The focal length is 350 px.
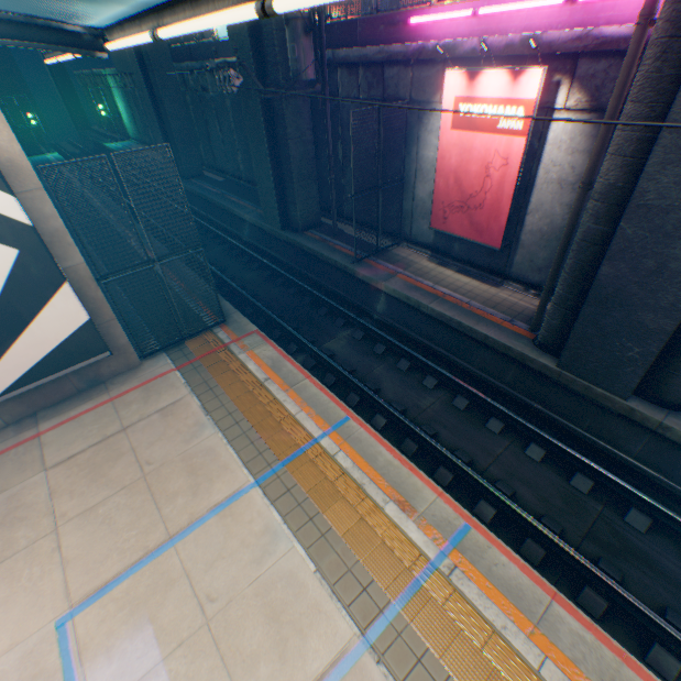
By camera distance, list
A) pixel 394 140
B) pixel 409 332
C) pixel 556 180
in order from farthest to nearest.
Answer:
pixel 394 140, pixel 409 332, pixel 556 180

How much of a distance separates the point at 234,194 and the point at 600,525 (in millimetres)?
22150

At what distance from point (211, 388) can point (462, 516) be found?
6.14m

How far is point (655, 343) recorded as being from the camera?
6.75 meters

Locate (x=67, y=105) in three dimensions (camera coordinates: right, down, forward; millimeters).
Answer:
(-36527, -31548, 46992)

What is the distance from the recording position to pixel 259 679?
4532mm

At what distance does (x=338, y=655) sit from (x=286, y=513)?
210 centimetres

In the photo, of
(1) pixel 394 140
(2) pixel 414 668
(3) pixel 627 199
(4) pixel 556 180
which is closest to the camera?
(2) pixel 414 668

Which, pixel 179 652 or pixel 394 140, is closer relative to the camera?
pixel 179 652

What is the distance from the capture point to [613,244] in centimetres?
656

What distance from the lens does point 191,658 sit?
4.73 metres

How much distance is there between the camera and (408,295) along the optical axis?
11430 millimetres

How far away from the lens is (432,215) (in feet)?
38.8

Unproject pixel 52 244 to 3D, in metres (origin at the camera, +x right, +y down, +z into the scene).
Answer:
(-5.81, -1.93, 7.08)

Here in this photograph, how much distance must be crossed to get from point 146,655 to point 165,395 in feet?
16.5

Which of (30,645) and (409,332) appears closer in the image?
(30,645)

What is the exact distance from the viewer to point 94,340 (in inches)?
300

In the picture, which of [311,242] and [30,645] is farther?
[311,242]

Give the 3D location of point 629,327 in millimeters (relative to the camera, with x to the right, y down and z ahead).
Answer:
(5711, -266, 6958)

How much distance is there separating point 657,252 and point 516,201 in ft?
15.7

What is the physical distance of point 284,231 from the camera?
16.2m

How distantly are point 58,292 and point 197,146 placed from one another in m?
24.1

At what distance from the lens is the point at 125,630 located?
5.00 metres
